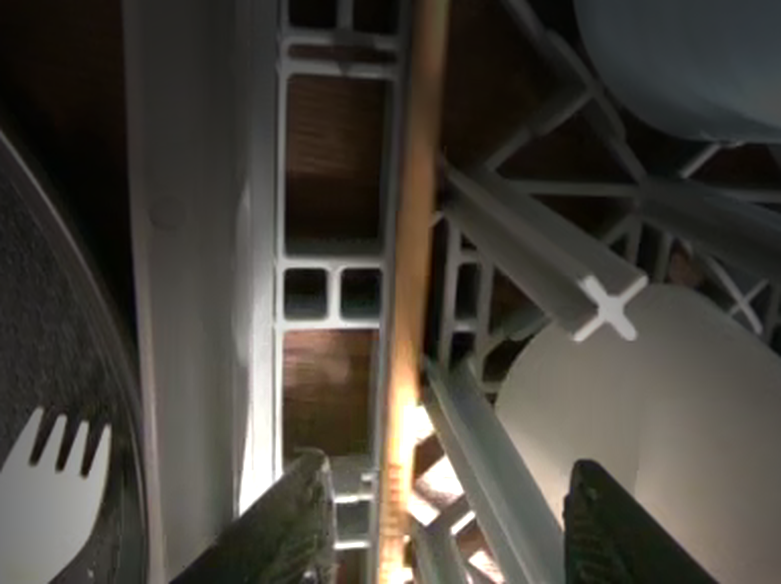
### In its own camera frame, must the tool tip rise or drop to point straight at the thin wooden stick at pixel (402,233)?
up

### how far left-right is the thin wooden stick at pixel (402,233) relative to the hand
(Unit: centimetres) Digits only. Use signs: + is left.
0.9

